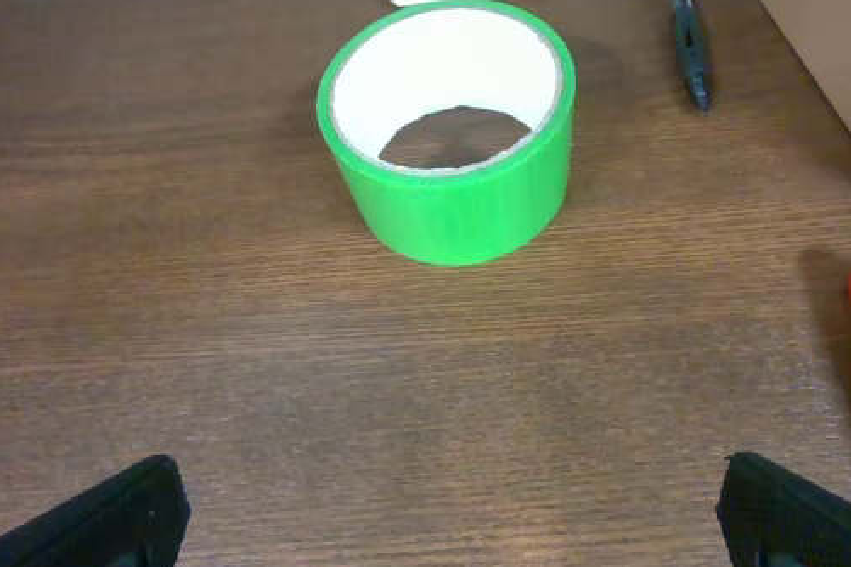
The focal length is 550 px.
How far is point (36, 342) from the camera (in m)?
0.218
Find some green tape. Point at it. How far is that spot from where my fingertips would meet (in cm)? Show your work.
Where the fingertips would meet: at (454, 483), depth ≈ 9.5 cm
Green tape: at (449, 55), depth ≈ 22.3 cm
Forward = object depth − fingertip depth = 22.3 − 9.5 = 12.8 cm
Right of the fingertips ≈ -0.4 cm
Down from the fingertips ≈ -12.8 cm
Total distance = √(forward² + right² + down²) = √(12.8² + (-0.4)² + (-12.8)²) = 18.1 cm
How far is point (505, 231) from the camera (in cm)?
19.8
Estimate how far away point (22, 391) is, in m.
0.209
